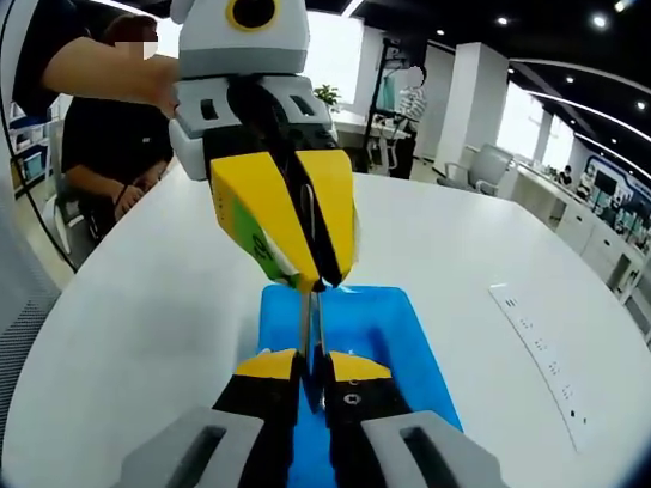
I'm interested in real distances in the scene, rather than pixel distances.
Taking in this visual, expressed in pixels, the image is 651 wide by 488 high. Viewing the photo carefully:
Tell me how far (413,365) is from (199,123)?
0.205 meters

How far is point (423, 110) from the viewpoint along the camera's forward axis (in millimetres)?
2124

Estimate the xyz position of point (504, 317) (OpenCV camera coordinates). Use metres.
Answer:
(0.241, 0.100, 0.267)

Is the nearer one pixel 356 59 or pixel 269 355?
pixel 269 355

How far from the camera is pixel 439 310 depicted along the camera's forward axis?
26.9 cm

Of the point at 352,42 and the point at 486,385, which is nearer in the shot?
the point at 486,385

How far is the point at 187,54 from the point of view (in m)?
0.090

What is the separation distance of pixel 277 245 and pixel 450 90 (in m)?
4.783

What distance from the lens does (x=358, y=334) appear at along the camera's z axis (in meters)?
0.225

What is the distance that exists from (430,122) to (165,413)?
5021mm

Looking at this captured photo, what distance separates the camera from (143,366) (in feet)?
0.499

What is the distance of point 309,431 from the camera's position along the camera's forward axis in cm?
14.4

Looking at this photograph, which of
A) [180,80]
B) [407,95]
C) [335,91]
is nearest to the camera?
[180,80]

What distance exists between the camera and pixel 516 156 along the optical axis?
3866mm

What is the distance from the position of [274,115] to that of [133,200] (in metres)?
0.726

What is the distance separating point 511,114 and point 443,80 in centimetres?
154.8

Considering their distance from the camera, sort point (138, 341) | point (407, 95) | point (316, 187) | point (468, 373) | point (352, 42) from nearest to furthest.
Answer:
point (316, 187), point (138, 341), point (468, 373), point (407, 95), point (352, 42)

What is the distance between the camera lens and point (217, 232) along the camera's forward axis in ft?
1.096

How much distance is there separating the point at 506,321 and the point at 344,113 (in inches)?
133.64

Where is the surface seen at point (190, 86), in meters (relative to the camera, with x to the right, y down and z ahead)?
(-0.070, -0.083, 0.100)

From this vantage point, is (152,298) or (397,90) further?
(397,90)

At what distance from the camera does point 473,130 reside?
10.609 feet

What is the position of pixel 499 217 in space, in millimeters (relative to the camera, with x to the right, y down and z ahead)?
(501, -74, 597)
